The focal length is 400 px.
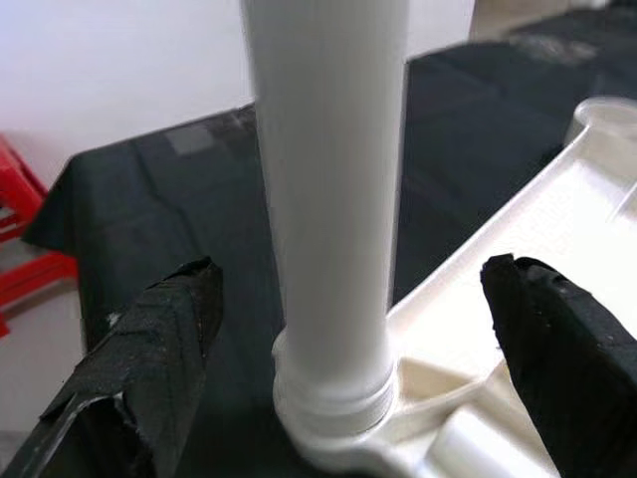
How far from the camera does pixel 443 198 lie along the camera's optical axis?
0.33 metres

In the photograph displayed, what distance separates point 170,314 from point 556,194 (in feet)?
0.97

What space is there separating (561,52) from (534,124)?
10.11 inches

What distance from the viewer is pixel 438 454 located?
0.15 m

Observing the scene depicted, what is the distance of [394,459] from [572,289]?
4.32 inches

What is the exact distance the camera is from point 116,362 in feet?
0.20

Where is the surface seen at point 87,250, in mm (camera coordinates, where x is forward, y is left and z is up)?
(304, 176, -13)

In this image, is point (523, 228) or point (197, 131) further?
point (197, 131)

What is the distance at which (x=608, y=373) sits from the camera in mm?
63

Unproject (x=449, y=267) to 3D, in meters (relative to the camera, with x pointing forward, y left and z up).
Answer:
(0.230, -0.075, -0.020)

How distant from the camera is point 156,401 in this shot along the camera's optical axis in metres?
0.07

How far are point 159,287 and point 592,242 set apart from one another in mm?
267

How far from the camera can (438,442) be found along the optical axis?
0.16 metres

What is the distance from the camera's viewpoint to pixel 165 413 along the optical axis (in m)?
0.07

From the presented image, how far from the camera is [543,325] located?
7.7cm

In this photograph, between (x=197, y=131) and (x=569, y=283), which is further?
(x=197, y=131)

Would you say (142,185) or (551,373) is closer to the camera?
(551,373)
